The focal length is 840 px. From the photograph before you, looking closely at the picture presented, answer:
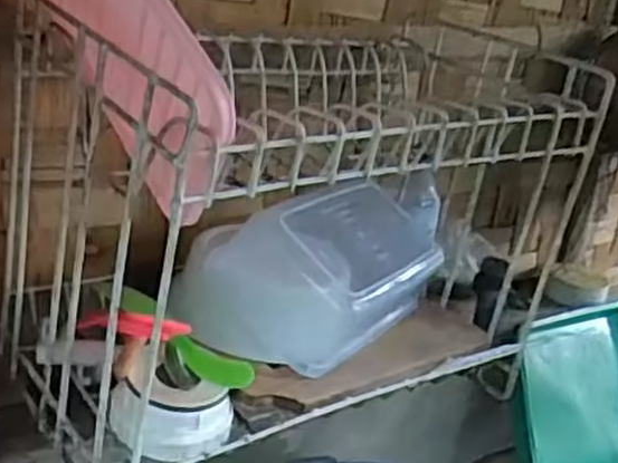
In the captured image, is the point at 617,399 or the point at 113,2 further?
the point at 617,399

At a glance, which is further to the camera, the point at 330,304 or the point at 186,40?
the point at 330,304

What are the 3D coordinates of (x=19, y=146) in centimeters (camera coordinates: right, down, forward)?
(-22.6, -6.6, 64.8)

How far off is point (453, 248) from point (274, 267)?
16.85 inches

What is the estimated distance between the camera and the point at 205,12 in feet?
2.435

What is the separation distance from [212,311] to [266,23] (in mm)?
281

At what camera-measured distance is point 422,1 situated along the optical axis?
34.77 inches

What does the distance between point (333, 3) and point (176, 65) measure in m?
0.364

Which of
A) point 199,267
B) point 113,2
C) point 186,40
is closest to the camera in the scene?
point 186,40

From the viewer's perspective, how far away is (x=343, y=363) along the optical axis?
69.0 cm

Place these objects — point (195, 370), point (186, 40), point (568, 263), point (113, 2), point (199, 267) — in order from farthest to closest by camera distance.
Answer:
point (568, 263)
point (199, 267)
point (195, 370)
point (113, 2)
point (186, 40)

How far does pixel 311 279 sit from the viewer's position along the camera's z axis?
658mm

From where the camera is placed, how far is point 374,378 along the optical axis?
685mm

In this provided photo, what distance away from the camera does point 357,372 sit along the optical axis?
2.271 ft

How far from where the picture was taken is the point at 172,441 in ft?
1.892

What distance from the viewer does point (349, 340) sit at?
0.679 m

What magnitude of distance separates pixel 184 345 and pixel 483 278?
0.503 m

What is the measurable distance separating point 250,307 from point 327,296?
2.64 inches

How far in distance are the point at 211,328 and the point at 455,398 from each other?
1.531 ft

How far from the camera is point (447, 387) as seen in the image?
3.390ft

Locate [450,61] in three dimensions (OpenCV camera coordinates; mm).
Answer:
(158, -189, 951)

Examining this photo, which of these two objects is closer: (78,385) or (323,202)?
(78,385)

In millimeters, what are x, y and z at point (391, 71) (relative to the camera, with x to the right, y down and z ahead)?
(81, -157, 836)
